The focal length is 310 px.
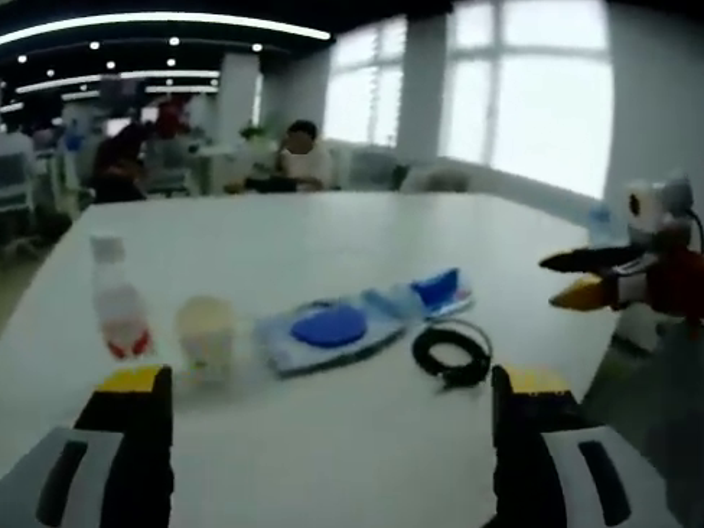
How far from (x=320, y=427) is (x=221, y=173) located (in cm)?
312.0

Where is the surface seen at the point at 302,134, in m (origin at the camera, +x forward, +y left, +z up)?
(2.395, 0.411, 1.084)

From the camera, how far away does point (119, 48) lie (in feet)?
10.15

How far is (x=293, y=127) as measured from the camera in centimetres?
240.8

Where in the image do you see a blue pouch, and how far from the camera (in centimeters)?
[437, 289], 51.6 centimeters

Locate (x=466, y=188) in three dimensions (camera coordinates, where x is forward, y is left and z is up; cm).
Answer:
(268.2, -108.8, 69.2)

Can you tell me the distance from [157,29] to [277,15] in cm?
206.6

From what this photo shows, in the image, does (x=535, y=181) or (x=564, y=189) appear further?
(x=535, y=181)

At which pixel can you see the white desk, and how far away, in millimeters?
(332, 481), 213 millimeters

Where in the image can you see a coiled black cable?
(453,352)

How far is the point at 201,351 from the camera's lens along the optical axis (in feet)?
0.86

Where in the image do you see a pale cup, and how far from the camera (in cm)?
(207, 335), 25.6 cm

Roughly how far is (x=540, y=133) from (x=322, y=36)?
3.62 metres

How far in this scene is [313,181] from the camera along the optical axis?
8.013 ft

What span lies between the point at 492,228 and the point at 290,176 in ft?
6.13

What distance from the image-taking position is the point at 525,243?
38.34 inches

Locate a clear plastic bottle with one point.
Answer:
(119, 299)

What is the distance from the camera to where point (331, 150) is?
97.96 inches

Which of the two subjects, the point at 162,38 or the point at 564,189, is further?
the point at 162,38

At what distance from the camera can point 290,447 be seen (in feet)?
0.78

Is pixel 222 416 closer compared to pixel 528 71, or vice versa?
pixel 222 416

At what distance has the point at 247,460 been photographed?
0.711 feet
